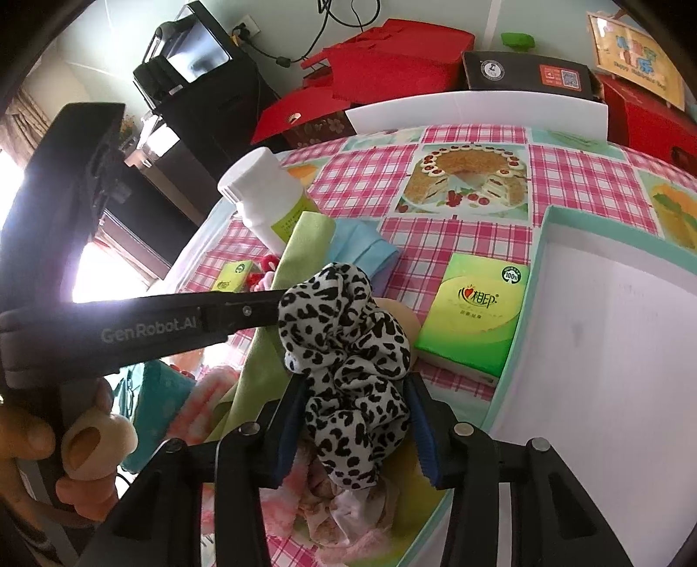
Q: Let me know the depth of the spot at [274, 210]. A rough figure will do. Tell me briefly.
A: The camera is 18 cm from the spot at [274, 210].
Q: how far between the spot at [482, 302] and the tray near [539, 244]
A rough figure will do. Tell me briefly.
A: Straight line: 5 cm.
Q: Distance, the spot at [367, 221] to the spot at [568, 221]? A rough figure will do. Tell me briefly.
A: approx 16 cm
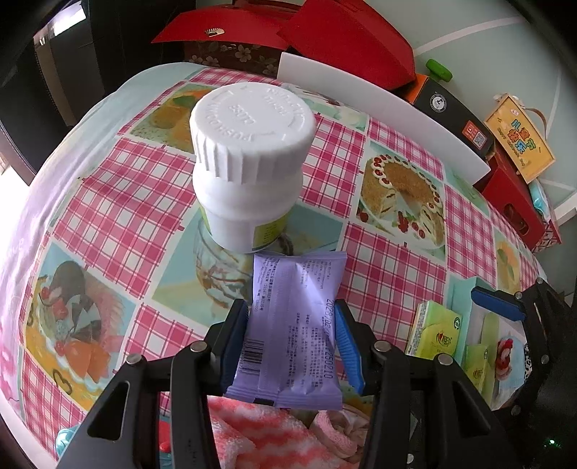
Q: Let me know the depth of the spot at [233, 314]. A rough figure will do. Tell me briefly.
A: The camera is 10 cm from the spot at [233, 314].
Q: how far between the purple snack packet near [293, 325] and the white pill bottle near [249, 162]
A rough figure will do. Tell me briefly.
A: Straight line: 8 cm.
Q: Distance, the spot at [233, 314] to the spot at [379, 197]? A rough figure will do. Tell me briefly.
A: approx 17 cm
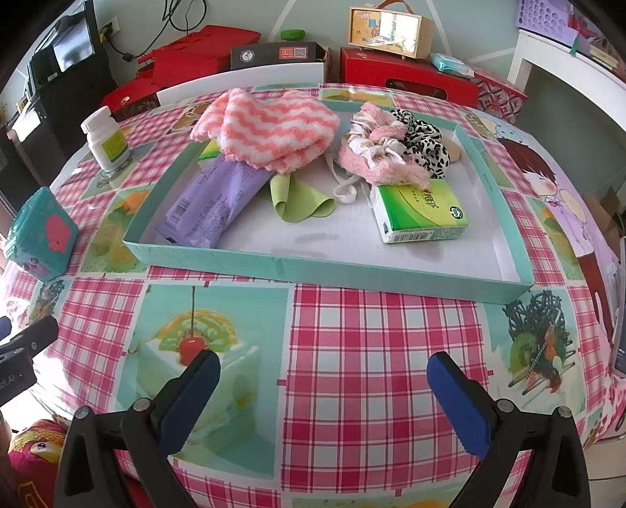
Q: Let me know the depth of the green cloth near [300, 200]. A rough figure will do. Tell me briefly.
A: The camera is 18 cm from the green cloth near [300, 200].
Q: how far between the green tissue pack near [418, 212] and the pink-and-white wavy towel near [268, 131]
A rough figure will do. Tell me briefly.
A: Straight line: 12 cm.
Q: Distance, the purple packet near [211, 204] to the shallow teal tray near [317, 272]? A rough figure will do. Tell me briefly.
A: approx 10 cm
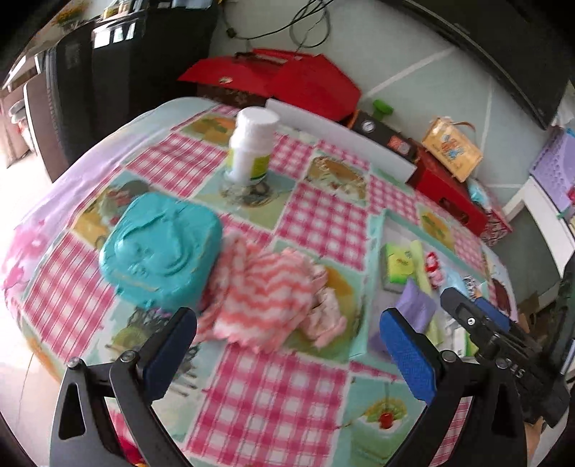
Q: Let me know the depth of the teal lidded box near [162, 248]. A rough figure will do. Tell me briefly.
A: The camera is 12 cm from the teal lidded box near [162, 248].
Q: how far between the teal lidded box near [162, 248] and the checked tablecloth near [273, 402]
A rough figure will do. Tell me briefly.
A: Straight line: 15 cm.
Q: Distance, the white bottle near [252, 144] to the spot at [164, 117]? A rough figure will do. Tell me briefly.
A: approx 27 cm
